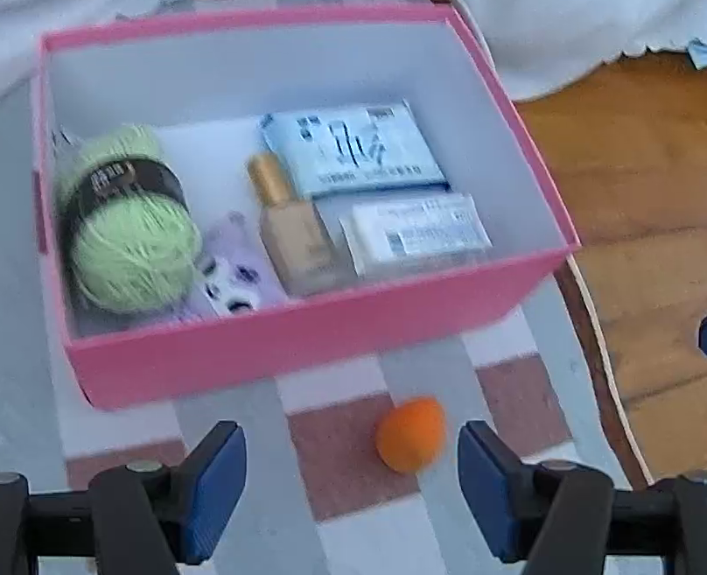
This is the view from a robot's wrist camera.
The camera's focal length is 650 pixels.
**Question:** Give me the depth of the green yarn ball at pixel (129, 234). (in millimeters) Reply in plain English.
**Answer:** From the lens, the green yarn ball at pixel (129, 234) is about 326 mm away.

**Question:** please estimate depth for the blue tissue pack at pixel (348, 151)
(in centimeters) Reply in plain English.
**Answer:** Looking through the camera, the blue tissue pack at pixel (348, 151) is about 46.8 cm away.

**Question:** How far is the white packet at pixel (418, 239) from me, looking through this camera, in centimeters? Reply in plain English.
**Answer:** Measured from the camera, the white packet at pixel (418, 239) is 40.5 cm away.

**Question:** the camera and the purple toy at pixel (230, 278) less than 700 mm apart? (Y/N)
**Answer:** Y

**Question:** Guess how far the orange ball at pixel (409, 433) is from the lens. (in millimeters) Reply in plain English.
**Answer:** In camera coordinates, the orange ball at pixel (409, 433) has a depth of 371 mm.

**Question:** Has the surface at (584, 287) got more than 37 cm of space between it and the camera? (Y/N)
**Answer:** Y

